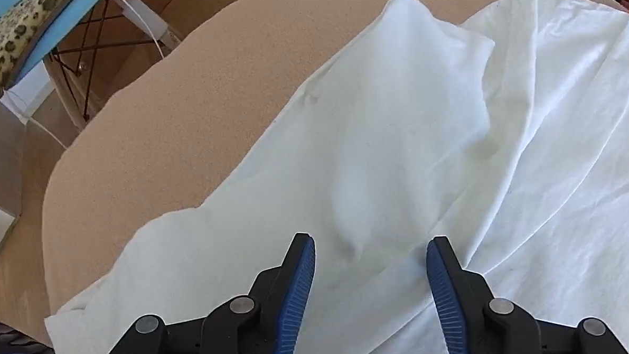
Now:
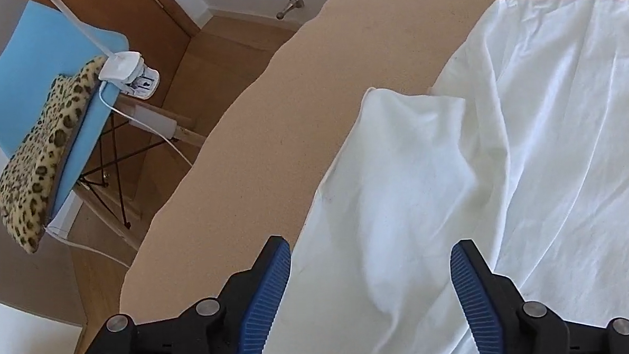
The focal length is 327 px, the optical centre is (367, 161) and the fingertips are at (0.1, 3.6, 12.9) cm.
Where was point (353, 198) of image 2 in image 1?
[345, 102]
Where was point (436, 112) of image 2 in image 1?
[464, 43]
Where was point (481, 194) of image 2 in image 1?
[488, 143]
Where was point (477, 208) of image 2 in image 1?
[481, 158]
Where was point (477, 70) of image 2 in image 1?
[521, 21]
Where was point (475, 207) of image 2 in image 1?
[479, 155]
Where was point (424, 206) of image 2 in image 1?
[421, 133]
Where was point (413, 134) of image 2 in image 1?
[435, 53]
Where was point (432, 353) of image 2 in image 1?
[390, 314]
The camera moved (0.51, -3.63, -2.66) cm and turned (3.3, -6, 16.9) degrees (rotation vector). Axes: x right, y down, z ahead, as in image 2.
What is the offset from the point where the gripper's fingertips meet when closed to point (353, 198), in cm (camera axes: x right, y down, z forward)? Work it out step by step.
Match in image 1: (345, 102)
Lens distortion: small
Corrected for the turn = (345, 102) rotated by (-3.3, 6, -16.9) degrees = (366, 125)
Parallax in y = 125 − 198 = -73 px
Pixels from centre = 125 − 161 = -36 px
Depth = (focal length × move down − pixels from centre × move ahead) / parallax = (327 × (-3.63) − (-36) × (-2.66)) / (-73) = (-1187.01 − 95.76) / (-73) = -1282.77 / (-73) = 17.6 cm
Right of the camera = (x − centre x) × depth / focal length = (353 − 367) × 17.6 / 327 = -0.8 cm
Down from the camera = (y − centre y) × depth / focal length = (198 − 161) × 17.6 / 327 = 2.0 cm
From the fingertips = (right, down, depth) − fingertips = (-0.8, 2.0, 17.6) − (0.1, 3.6, 12.9) = (-0.9, -1.6, 4.7) cm
If I closed now, would that point be between the fingertips? no
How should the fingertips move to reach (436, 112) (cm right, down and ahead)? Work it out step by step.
Match in image 1: (464, 43)
Lens distortion: too large to triangulate
Estimated depth ≈ 18.7 cm
Right of the camera = (x − centre x) × depth / focal length = (436 − 367) × 18.7 / 327 = 3.9 cm
Down from the camera = (y − centre y) × depth / focal length = (112 − 161) × 18.7 / 327 = -2.8 cm
From the fingertips = (right, down, depth) − fingertips = (3.9, -2.8, 18.7) − (0.1, 3.6, 12.9) = (3.8, -6.4, 5.8) cm
If I closed now, would that point be between the fingertips? no
